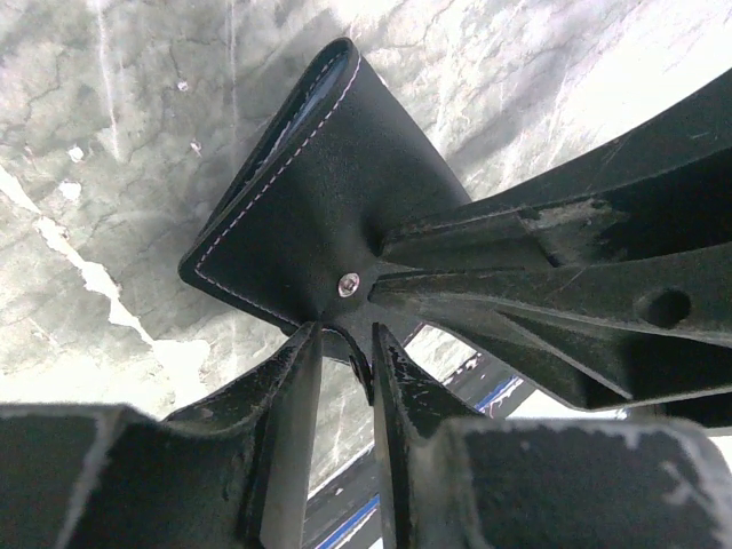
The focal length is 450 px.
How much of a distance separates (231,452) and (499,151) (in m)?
0.177

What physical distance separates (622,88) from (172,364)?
250 millimetres

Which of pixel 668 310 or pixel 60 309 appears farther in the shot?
pixel 60 309

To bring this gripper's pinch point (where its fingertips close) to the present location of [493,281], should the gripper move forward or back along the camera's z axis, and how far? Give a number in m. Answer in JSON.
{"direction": "back", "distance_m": 0.033}

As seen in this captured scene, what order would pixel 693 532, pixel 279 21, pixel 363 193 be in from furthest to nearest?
pixel 363 193
pixel 279 21
pixel 693 532

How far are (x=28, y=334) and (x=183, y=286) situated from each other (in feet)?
0.130

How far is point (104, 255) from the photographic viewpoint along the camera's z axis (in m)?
0.115

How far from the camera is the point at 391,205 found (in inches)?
5.67

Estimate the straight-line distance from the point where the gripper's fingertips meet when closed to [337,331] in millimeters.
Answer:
12

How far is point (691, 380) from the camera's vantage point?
10.7 cm

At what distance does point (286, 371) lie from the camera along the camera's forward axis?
0.098 metres

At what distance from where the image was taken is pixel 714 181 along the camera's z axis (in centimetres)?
9.7

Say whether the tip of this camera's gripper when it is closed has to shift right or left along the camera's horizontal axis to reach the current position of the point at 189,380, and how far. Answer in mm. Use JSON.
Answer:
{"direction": "left", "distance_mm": 61}

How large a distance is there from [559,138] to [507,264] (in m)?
0.107

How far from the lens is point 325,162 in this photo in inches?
4.81

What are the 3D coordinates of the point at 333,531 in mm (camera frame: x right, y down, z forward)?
(-19, 157, 274)

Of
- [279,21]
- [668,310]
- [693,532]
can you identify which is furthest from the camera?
[279,21]

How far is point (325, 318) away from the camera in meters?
0.152

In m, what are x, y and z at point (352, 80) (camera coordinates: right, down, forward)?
(-0.003, -0.051, 0.115)

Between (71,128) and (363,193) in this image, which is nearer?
(71,128)

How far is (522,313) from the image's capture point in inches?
4.87

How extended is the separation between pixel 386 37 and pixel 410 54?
0.011 meters

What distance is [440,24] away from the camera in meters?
0.143

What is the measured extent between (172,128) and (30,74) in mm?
29

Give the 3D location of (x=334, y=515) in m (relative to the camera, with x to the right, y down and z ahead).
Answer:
(-0.018, 0.143, 0.267)

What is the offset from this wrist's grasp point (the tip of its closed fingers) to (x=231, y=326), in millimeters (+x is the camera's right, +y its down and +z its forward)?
(-47, -2, 3)
